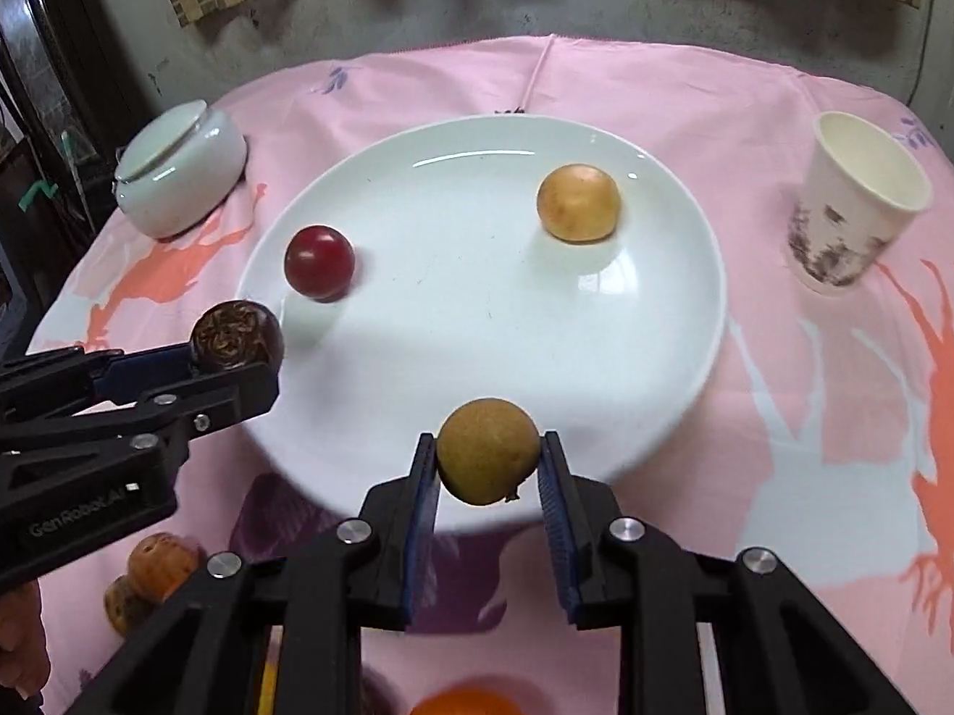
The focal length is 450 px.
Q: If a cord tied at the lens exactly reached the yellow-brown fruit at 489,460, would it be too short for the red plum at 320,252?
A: yes
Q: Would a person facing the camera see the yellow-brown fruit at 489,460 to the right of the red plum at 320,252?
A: no
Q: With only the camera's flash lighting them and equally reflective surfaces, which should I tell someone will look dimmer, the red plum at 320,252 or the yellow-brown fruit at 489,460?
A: the red plum
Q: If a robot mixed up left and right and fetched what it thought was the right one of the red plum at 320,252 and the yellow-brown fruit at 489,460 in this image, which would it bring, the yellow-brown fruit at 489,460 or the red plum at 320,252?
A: the red plum
